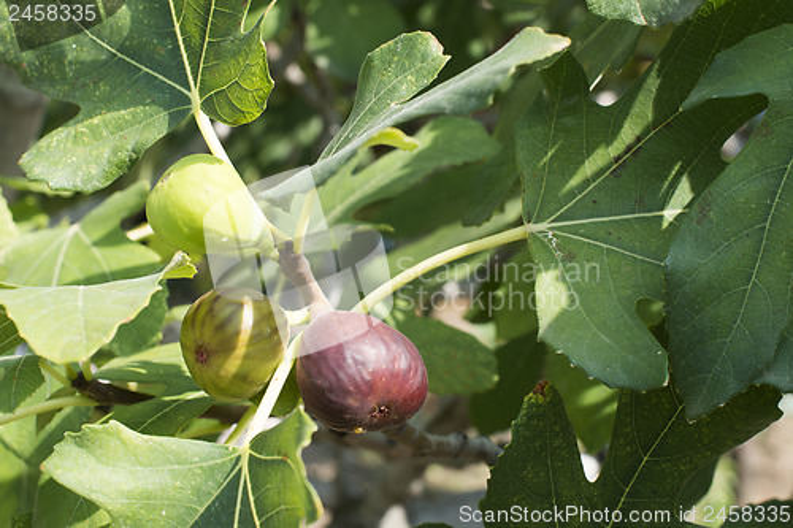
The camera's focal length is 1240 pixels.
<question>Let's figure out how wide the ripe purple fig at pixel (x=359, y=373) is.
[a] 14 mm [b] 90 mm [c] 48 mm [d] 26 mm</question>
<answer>[c] 48 mm</answer>
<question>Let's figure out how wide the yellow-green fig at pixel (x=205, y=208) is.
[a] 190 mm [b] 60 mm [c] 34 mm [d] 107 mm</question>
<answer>[c] 34 mm</answer>
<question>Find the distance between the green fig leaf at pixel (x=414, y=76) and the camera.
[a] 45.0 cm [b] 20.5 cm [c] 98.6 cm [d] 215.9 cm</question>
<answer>[a] 45.0 cm</answer>
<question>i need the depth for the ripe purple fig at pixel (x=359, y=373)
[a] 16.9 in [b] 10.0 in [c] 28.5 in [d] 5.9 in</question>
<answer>[a] 16.9 in</answer>
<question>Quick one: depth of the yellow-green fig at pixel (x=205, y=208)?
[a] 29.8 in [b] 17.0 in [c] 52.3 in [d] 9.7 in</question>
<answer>[b] 17.0 in</answer>
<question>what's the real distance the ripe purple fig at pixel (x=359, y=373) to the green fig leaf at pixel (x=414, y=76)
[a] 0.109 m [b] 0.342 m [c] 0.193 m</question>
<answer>[a] 0.109 m</answer>
